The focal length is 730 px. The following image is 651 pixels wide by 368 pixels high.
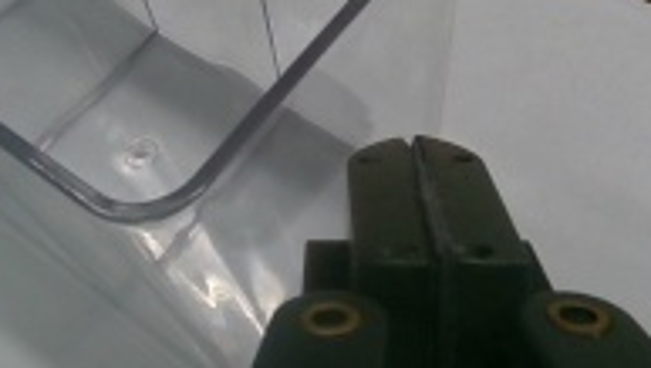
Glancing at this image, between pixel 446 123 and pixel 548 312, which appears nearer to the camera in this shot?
pixel 548 312

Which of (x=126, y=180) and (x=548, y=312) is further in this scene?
(x=126, y=180)

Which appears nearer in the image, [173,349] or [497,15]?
[173,349]

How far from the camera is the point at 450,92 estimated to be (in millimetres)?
175

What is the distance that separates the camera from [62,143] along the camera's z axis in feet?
0.573

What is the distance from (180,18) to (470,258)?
135mm

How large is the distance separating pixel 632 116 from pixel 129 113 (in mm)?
119

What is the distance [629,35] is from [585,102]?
0.024 metres

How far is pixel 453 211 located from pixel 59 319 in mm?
98

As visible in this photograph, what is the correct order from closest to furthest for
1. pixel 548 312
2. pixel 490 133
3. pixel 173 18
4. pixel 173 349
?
pixel 548 312
pixel 173 349
pixel 490 133
pixel 173 18

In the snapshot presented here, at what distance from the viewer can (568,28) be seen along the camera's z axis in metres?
0.182

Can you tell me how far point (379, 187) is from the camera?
0.096 metres

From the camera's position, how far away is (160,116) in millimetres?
178

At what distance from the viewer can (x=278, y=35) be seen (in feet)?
0.617

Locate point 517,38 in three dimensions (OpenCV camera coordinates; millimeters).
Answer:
(48, -36, 182)

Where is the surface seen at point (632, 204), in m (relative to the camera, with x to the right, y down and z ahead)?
(0.067, 0.004, 0.158)

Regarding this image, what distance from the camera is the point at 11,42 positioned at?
190 millimetres

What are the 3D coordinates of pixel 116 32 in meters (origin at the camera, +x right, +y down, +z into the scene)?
(-0.054, -0.040, 0.190)

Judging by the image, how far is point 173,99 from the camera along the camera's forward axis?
18.0 centimetres

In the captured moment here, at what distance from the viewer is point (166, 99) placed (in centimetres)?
18.0

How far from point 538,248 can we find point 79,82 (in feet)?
0.383

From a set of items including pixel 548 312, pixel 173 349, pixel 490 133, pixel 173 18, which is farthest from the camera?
pixel 173 18
